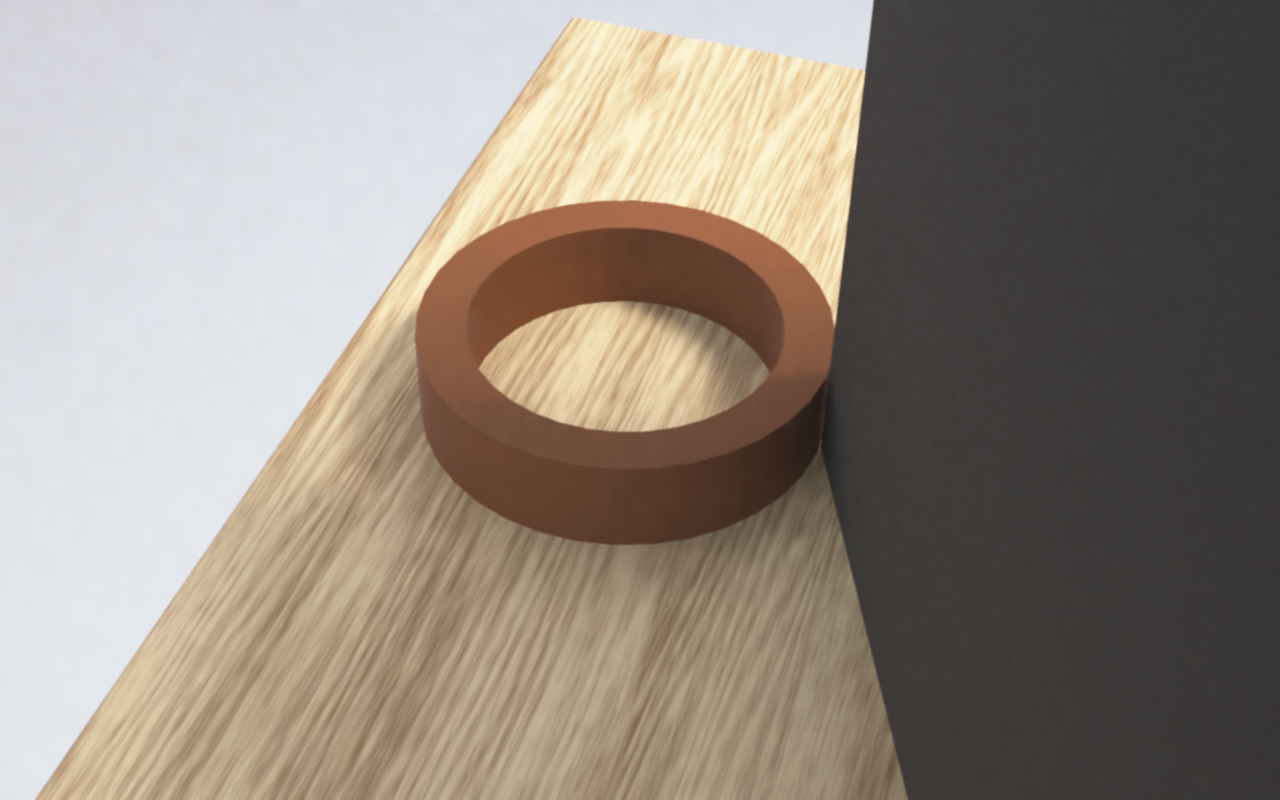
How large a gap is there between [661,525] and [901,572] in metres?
0.070

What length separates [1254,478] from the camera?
0.622ft

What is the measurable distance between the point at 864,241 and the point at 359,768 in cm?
14.8

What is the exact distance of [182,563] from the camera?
4.925ft

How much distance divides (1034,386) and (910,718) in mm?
111

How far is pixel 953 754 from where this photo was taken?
32.2cm

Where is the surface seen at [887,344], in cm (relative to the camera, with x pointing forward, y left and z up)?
(35.9, -4.9, 1.1)

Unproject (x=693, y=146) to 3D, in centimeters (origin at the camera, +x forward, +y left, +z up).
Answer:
(53.1, -1.6, 7.4)

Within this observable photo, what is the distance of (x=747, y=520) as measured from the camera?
418 millimetres

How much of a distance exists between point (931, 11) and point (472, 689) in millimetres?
167

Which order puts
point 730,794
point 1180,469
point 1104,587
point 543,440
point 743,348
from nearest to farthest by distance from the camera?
1. point 1180,469
2. point 1104,587
3. point 730,794
4. point 543,440
5. point 743,348

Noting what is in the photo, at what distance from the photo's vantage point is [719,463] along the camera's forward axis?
40.0cm

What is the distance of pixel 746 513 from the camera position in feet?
1.368

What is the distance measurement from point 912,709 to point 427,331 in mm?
149

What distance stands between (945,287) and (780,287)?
133 millimetres

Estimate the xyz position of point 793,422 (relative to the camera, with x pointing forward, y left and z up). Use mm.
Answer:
(410, -35, -5)

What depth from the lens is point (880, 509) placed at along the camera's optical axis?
37.3 cm

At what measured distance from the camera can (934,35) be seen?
310mm

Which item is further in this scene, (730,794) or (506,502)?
(506,502)

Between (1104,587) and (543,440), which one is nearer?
(1104,587)

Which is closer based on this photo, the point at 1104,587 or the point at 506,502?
the point at 1104,587

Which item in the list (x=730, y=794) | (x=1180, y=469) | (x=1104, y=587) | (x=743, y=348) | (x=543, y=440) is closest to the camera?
(x=1180, y=469)

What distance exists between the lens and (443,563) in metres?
0.406
